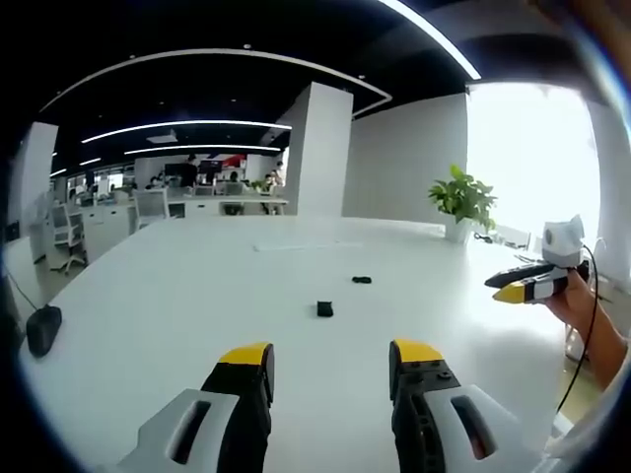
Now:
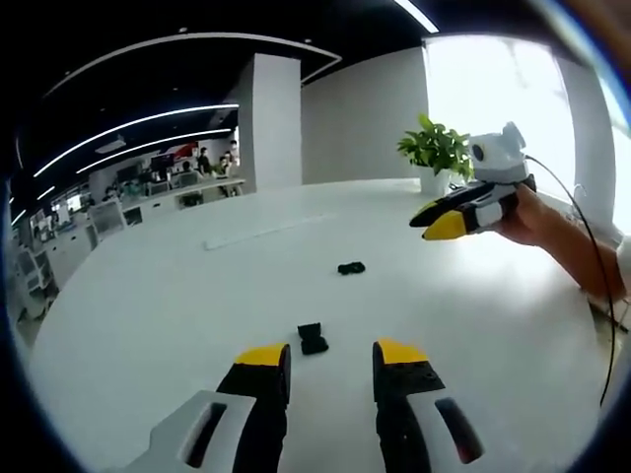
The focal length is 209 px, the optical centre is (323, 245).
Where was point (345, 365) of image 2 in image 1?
[341, 327]
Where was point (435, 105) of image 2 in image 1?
[472, 154]
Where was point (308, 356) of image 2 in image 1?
[319, 319]
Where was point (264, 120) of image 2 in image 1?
[314, 148]
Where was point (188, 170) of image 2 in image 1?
[235, 181]
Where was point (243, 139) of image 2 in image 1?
[291, 161]
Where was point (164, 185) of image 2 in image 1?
[209, 189]
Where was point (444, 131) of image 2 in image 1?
[470, 182]
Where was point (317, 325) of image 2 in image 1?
[329, 304]
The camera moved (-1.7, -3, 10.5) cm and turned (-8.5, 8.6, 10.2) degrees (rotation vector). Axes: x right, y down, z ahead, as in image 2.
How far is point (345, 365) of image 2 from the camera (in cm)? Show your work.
Same point in image 1: (341, 327)
Lens distortion: too large to triangulate
Depth by eye ≈ 13.6 cm
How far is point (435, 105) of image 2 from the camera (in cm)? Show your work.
Same point in image 1: (472, 154)
Lens distortion: too large to triangulate
Depth by eye ≈ 169.6 cm
